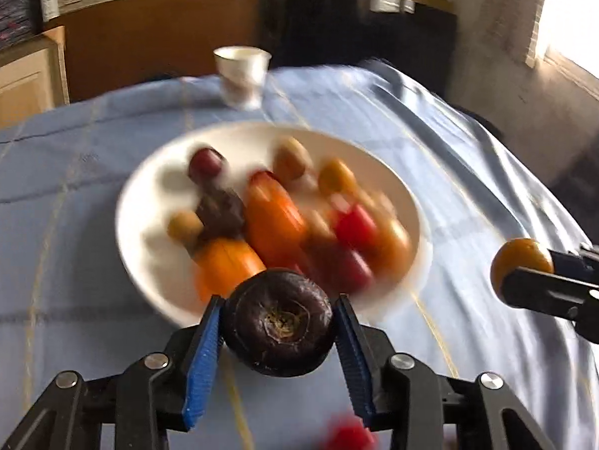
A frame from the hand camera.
### Rotate the picture so its right edge becomes the top. Is the red fruit at (356,228) now below or above the paper cup?
1. above
2. below
1

### A person facing toward the camera: which side of the red fruit at (356,228) is the paper cup on for them, left or right?
1. right
2. left
1

### If an editor dragged the two together until they overlapped, respecting occlusion by depth, which of the paper cup or the red fruit at (356,228) would get covered?
1. the red fruit
2. the paper cup
2

### If this scene were split into depth-ordered layers for compositing, would the layer for the paper cup sit below the layer for the red fruit at (356,228)?
1. no
2. yes
2

